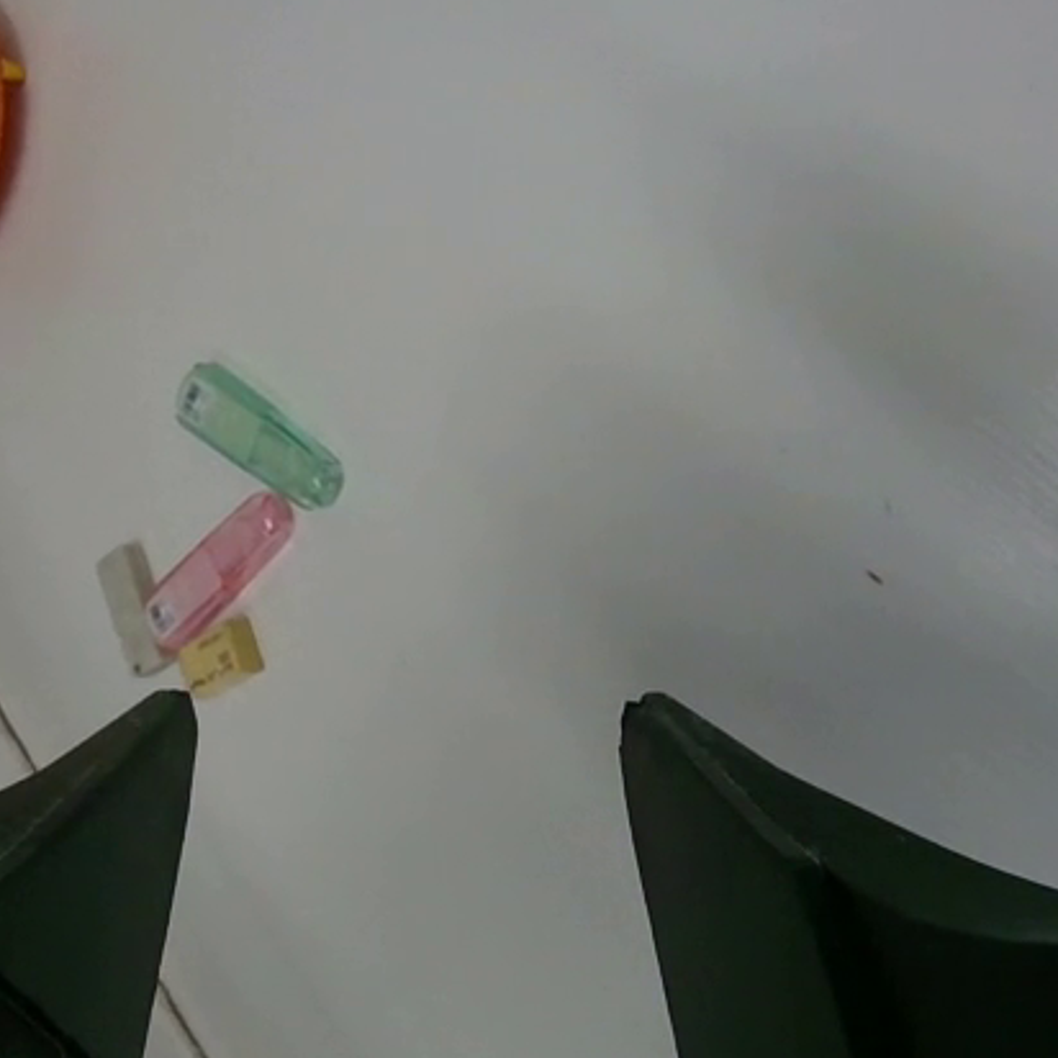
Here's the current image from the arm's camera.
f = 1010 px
Input: if the fingers only open to 5.7 centimetres, is the green marker near <265, 435> too wide for them? Write 1 for yes and 0 for no.
Output: 0
Input: What displacement of the pink marker near <219, 573>, in camera-frame left/right, up/down and forward/back, would make it coincide with the white eraser near <129, 607>? (Unit: cm) Roughly is fine.
Output: 4 centimetres to the left, then 1 centimetre down, then 3 centimetres forward
Input: To place the green marker near <265, 435> at the white eraser near <129, 607>, would a person move it down or up in the picture?
Output: Down
Input: To sit in the horizontal centre of the image, should the yellow eraser near <222, 650> move right or left?
Output: Right
Input: Image-space vertical direction of the green marker near <265, 435> relative to the yellow eraser near <222, 650>: up or down?
Output: Up
Input: Determine whether the green marker near <265, 435> must move left or right to become horizontally centred in the image.
Output: Right
